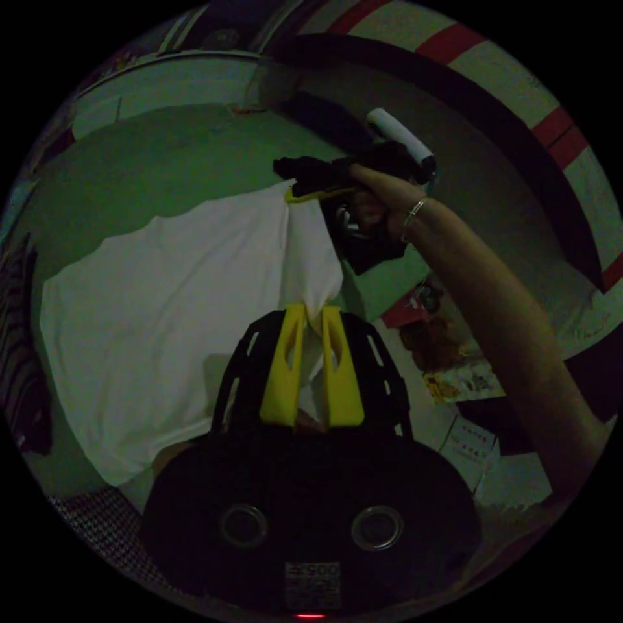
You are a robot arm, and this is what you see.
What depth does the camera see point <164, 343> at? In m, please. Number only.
0.26
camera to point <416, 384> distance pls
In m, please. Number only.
1.38
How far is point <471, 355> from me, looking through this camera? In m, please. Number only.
1.11
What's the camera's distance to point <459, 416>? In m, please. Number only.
1.55
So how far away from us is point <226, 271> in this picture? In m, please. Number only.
0.35
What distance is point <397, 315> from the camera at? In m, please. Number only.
1.27
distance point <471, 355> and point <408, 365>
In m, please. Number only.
0.54
